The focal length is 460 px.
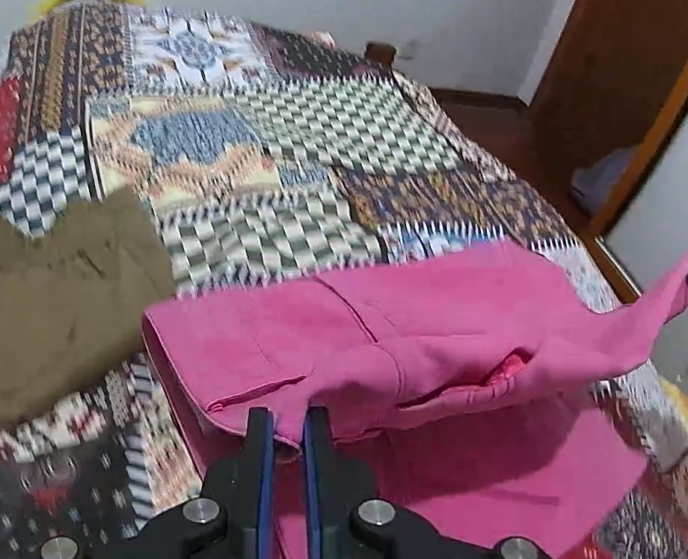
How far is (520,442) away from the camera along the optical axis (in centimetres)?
25.1

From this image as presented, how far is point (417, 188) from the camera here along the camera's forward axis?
518 mm

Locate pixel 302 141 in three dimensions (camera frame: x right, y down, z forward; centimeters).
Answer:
(-4.2, -14.6, 47.2)

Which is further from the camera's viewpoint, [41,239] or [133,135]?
[133,135]

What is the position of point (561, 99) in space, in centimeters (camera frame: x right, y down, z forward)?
(112.9, -91.9, 203.2)

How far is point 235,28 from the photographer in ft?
2.156

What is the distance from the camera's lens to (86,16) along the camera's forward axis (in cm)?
53.3

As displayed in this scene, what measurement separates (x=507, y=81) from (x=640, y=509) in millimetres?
2418

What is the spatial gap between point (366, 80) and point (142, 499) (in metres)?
0.618

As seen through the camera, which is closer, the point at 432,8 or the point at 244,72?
the point at 244,72

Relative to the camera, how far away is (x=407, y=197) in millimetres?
496

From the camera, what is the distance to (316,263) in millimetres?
356

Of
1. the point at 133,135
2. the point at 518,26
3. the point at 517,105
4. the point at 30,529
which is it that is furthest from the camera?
the point at 517,105

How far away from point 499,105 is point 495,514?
245.1 centimetres

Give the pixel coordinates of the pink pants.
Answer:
(384,340)

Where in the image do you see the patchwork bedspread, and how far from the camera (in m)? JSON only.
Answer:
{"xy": [288, 145], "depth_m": 0.457}

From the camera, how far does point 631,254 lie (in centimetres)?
134.3

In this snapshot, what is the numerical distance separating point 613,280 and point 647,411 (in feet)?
4.013

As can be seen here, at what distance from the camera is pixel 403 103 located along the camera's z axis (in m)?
0.646
